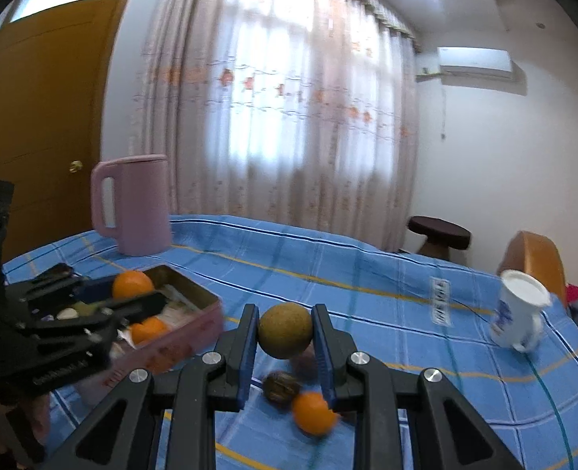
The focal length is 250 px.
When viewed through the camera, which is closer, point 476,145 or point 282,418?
point 282,418

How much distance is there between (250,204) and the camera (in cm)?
138.4

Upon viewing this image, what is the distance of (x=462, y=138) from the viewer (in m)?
1.83

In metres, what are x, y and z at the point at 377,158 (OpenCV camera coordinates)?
(0.765, -0.665, 1.958)

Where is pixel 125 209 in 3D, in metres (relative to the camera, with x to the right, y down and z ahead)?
(-0.344, -0.059, 0.433)

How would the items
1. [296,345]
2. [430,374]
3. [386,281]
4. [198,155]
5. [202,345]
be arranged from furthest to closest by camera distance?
[198,155], [386,281], [202,345], [296,345], [430,374]

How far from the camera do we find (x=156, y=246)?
0.48 m

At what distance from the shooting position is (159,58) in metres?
0.78

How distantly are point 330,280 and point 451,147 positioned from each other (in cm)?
237.3

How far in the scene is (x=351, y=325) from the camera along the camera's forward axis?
1.015 feet

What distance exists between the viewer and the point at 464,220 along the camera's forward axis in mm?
1954

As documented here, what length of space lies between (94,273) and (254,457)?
42.6 centimetres

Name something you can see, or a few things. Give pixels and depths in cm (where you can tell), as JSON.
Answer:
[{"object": "small orange", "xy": [314, 412], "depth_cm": 15.7}, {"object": "round brown-green fruit", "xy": [286, 335], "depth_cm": 10.0}, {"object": "dark brown fruit", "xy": [280, 386], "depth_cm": 17.8}, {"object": "white mug", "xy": [519, 316]}]

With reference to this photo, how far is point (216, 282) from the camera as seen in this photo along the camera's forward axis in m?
0.40

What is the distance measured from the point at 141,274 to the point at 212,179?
1071 mm

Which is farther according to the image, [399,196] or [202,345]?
[399,196]

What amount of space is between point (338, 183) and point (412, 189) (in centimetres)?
113.2

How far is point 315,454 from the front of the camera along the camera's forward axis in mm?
137
